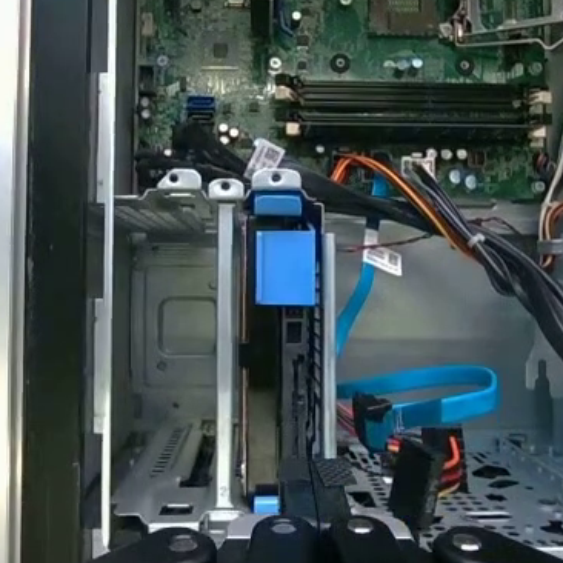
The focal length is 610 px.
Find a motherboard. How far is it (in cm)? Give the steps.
Pixel: (328, 17)
Opposite edges: (138, 28), (544, 38)
Size in the image = √((544 − 138)² + (38 − 28)²) = 406 px
True size ≈ 23.9 cm
Distance = focal length × true size / size in the image = 610 × 23.9 / 406 = 35.9 cm
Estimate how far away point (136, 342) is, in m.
0.364
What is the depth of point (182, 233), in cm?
36.0
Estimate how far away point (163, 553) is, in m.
0.108
